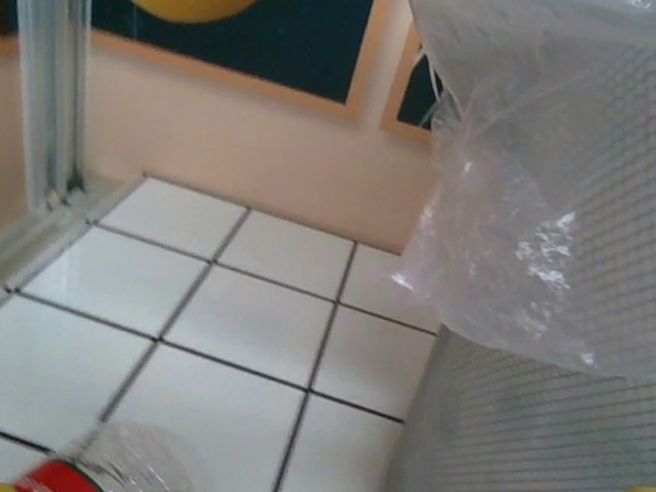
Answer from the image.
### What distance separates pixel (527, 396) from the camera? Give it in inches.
Approx. 7.4 in

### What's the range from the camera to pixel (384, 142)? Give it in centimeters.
Approx. 50.1 cm

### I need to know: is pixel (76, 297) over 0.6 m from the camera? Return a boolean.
False

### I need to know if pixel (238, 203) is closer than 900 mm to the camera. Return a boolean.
True

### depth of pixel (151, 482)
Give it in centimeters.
Approx. 25.8 cm

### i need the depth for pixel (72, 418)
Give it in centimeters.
Approx. 30.6 cm

